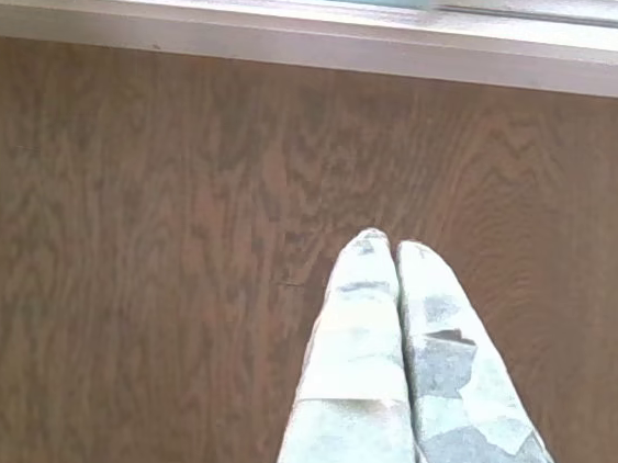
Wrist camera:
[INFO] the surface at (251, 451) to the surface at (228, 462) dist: 0.02 metres
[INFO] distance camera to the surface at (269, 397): 0.62 metres
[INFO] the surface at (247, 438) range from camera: 0.61 metres
